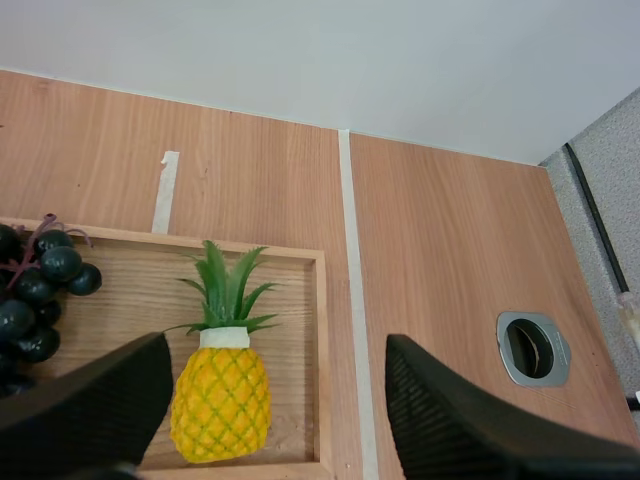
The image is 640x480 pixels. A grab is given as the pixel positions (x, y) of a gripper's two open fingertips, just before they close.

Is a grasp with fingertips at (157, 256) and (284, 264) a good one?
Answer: No

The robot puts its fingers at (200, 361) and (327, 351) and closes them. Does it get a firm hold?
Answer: No

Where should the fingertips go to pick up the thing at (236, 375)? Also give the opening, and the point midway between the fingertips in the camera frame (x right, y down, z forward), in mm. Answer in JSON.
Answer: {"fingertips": [[151, 371], [288, 361]], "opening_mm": 84, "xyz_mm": [-63, 78, 246]}

